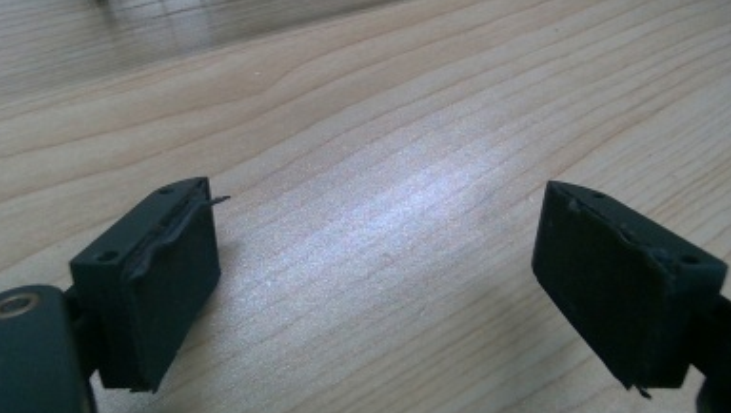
Prompt: Camera-to-point at (10, 82) range? Roughly is fine. Don't use digits.
Response: Twelve centimetres

Prompt: What's the depth to the point at (164, 254)? Roughly is fine. Don't use digits.
Response: Seven centimetres

Prompt: Which has the lower depth value, the point at (374, 294) or the point at (162, 46)?
Response: The point at (374, 294)

Prompt: need distance the point at (149, 292) to the point at (10, 82)
Roughly is fine. Don't use digits.
Response: Ten centimetres

